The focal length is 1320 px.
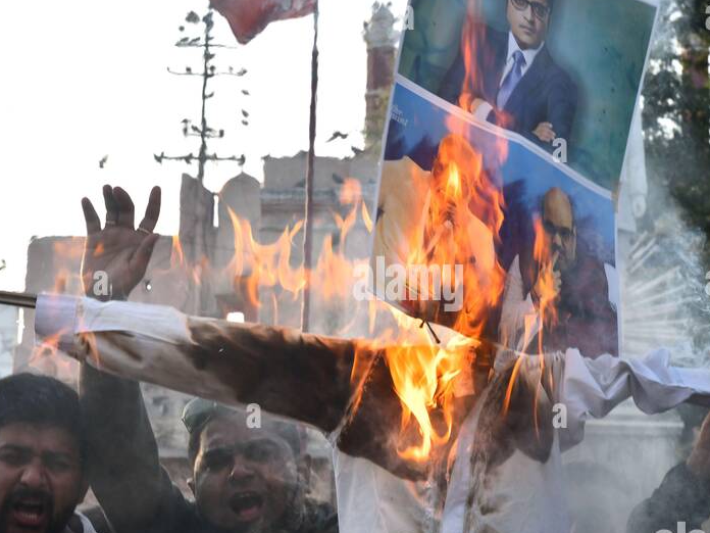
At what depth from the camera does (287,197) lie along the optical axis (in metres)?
8.88

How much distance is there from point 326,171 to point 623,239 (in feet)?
18.6

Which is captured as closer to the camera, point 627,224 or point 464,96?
point 464,96

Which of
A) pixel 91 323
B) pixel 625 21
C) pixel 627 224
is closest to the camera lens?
pixel 91 323

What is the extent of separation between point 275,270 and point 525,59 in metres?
1.42

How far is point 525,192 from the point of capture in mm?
3592

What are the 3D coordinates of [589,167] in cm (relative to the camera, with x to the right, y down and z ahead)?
(66, -28, 371)

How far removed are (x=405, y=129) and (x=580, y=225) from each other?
600 mm

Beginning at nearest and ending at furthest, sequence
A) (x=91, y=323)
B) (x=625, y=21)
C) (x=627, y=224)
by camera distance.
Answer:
1. (x=91, y=323)
2. (x=625, y=21)
3. (x=627, y=224)

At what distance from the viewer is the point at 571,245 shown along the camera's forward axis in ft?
11.9

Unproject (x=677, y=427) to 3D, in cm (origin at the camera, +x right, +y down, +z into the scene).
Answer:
(154, 77, 624)

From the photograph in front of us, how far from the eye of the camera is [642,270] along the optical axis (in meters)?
7.00

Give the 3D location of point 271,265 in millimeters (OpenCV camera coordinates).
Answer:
(-295, -1, 4728)

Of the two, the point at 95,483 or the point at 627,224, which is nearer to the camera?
the point at 95,483

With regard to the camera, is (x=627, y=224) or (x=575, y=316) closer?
(x=575, y=316)

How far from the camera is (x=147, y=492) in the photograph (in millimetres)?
3671

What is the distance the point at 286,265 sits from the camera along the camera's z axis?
184 inches

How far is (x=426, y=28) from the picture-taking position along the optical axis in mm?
3462

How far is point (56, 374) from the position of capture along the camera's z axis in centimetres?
407

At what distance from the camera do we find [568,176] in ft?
12.0

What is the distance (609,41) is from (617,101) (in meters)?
0.17

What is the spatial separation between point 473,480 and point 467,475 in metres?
0.02

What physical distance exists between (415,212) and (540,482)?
2.51ft
